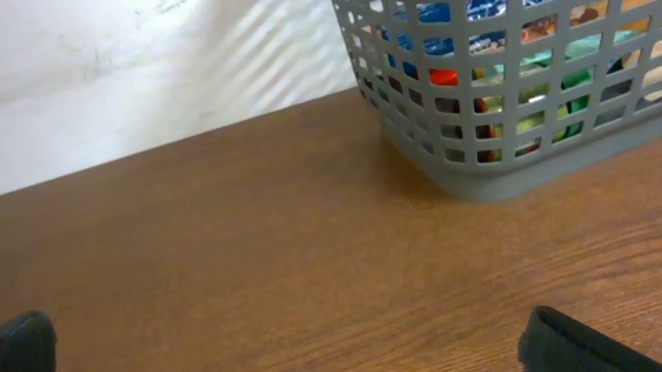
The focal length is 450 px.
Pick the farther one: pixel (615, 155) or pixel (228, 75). pixel (228, 75)
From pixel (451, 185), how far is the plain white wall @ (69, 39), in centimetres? about 47.1 centimetres
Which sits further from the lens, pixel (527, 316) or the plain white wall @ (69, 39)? the plain white wall @ (69, 39)
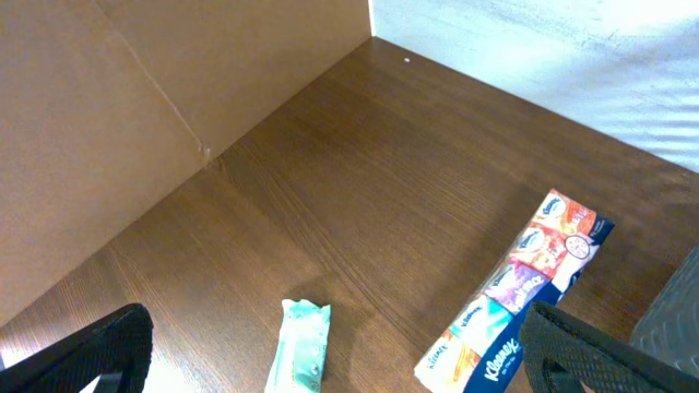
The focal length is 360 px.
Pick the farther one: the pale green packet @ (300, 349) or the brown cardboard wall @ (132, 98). the brown cardboard wall
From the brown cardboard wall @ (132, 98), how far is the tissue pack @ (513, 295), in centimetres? about 52.2 centimetres
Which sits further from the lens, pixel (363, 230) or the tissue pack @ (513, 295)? pixel (363, 230)
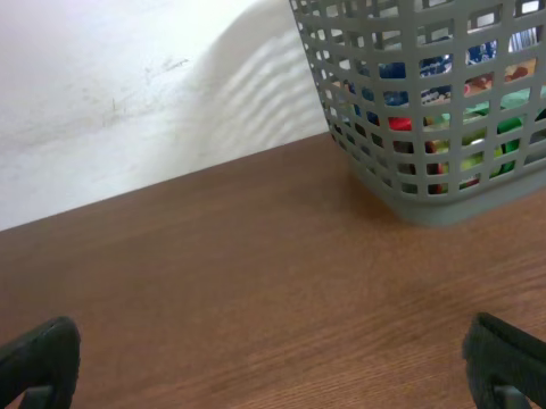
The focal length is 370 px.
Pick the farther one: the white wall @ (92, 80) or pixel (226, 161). pixel (226, 161)
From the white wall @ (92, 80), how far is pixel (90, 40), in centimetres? about 5.4 centimetres
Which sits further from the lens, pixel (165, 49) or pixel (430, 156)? pixel (165, 49)
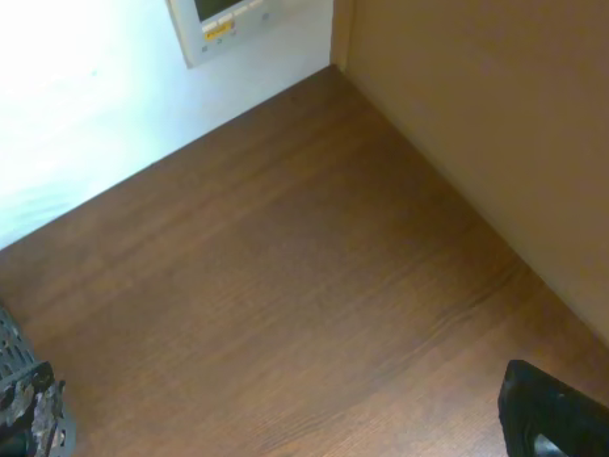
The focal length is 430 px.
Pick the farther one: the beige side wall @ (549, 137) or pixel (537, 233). pixel (537, 233)
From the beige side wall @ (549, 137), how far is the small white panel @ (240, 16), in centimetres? about 35.3 centimetres
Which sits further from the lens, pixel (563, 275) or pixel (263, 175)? pixel (263, 175)
